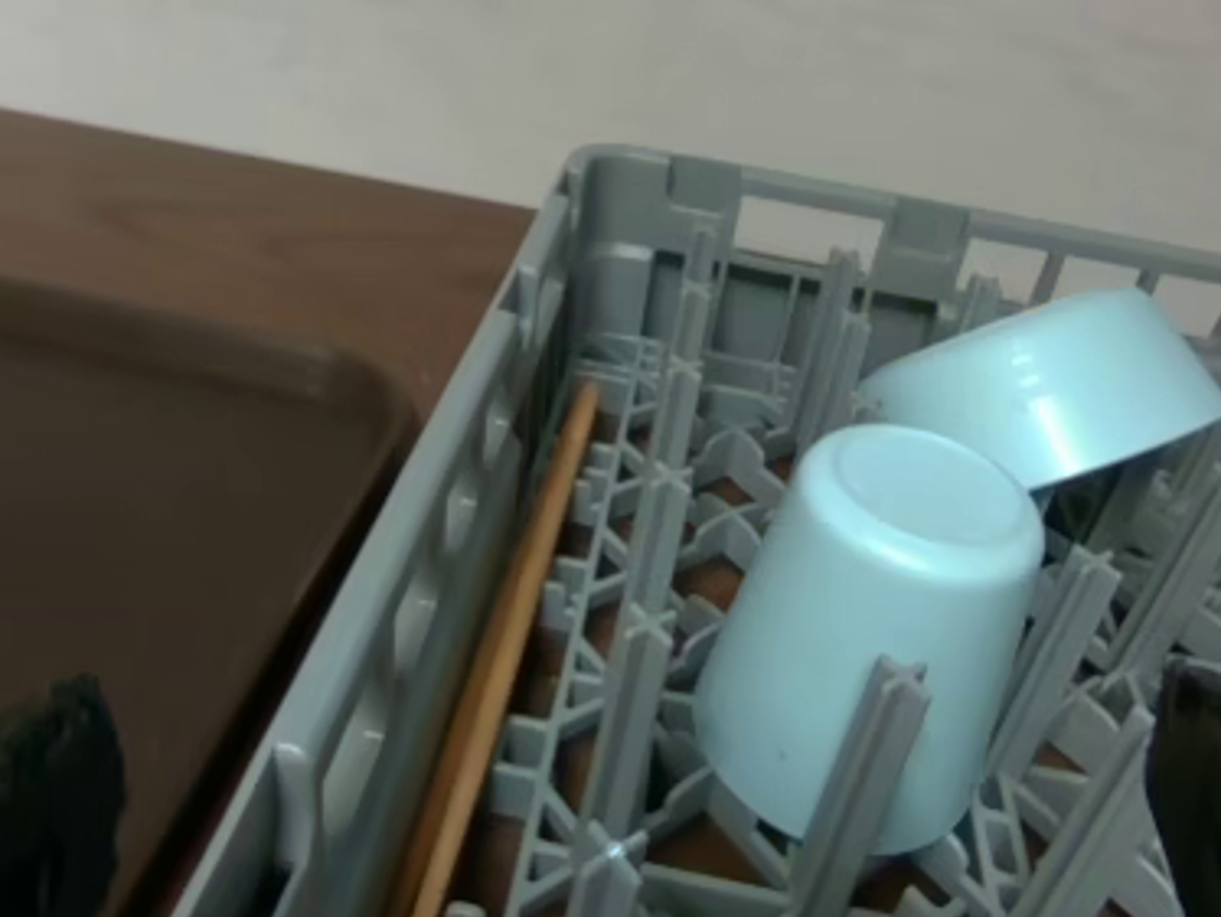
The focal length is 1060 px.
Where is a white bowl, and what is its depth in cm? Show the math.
Position in the image: (1065, 389)
Opposite edges: (1016, 314), (1070, 475)
Span in pixels = √((1070 − 1016)² + (475 − 314)²) = 170 px
Actual span ≈ 5.0 cm
Depth = focal length × actual span / span in pixels = 1060 × 5.0 / 170 = 31.2 cm
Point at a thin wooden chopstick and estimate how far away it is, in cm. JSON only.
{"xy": [478, 716], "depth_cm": 27.6}
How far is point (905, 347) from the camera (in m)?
0.45
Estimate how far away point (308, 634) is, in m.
0.32
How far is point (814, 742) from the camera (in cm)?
24.1
